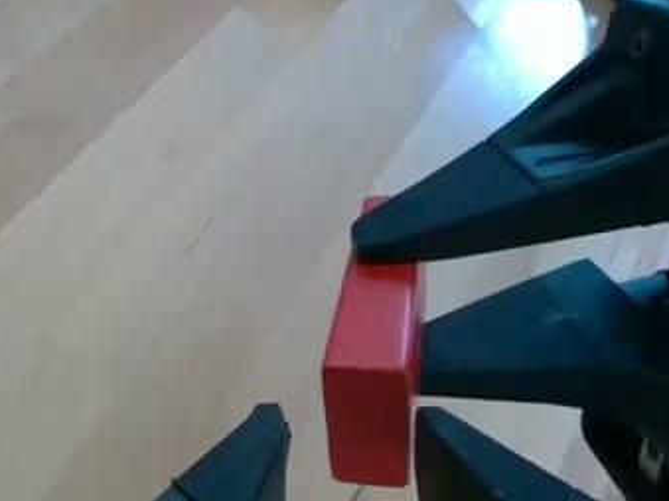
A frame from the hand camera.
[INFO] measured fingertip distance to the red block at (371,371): 0.5 inches
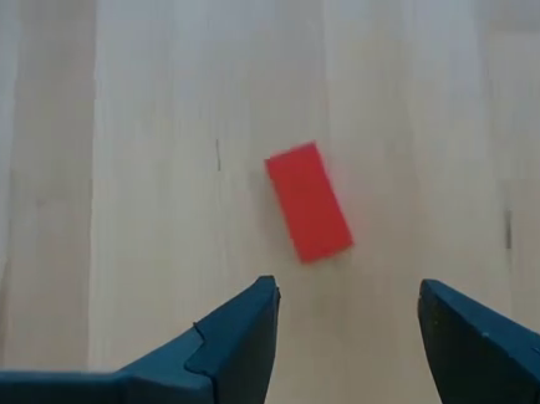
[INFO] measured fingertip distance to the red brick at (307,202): 4.8 inches
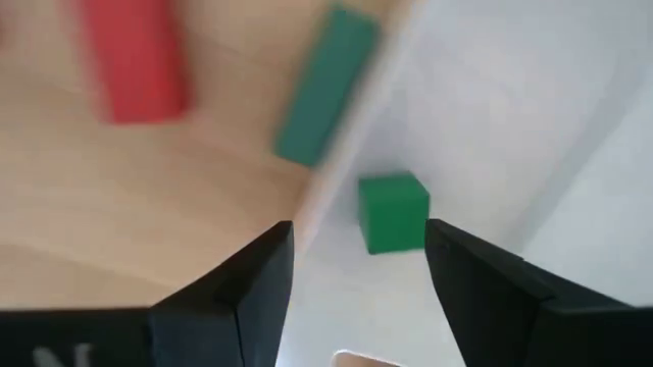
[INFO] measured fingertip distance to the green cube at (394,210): 2.2 inches
